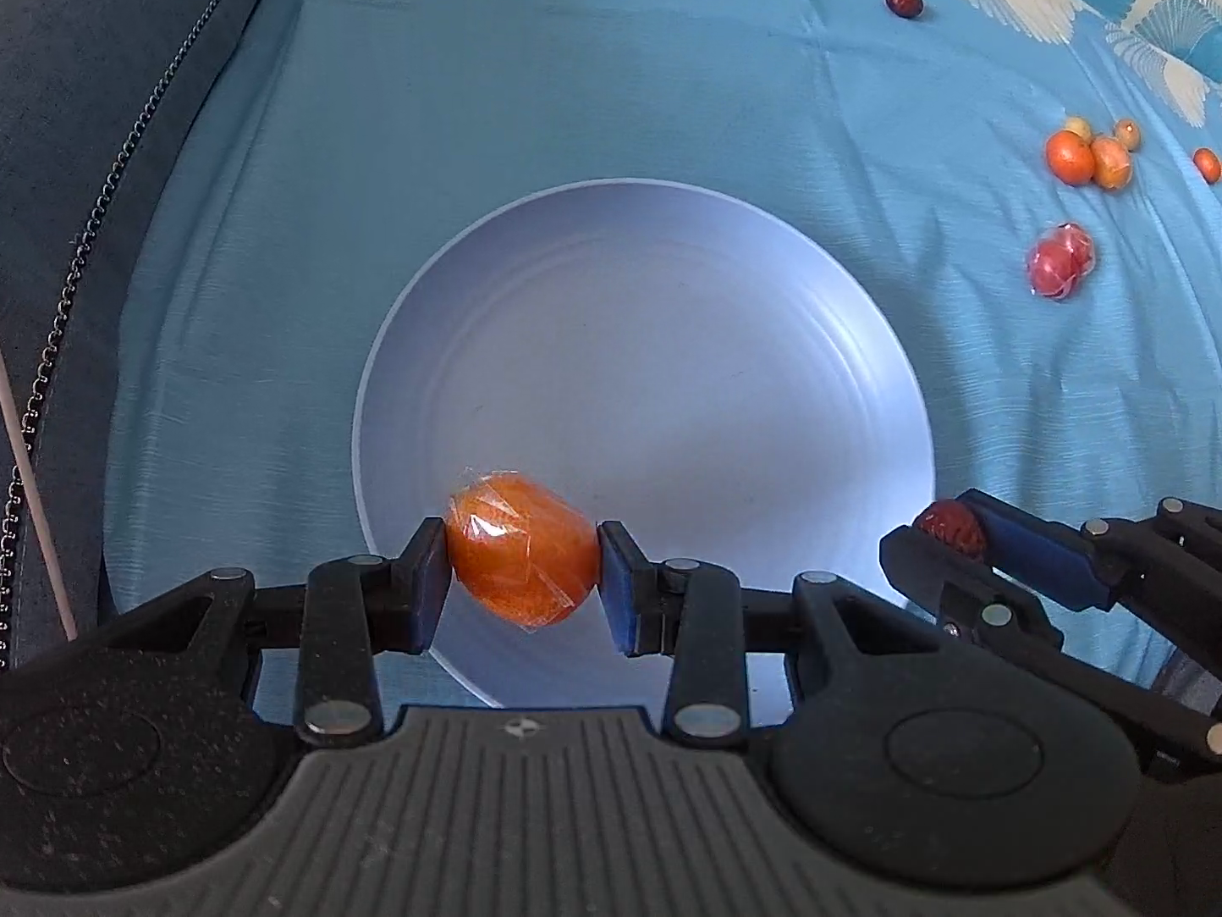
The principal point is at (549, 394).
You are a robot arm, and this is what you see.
Can you work out the 3D position of the date relative to the camera? Please use x right, y down, z forward and give the numbers in cm. -> (11.1, 3.8, 13.5)
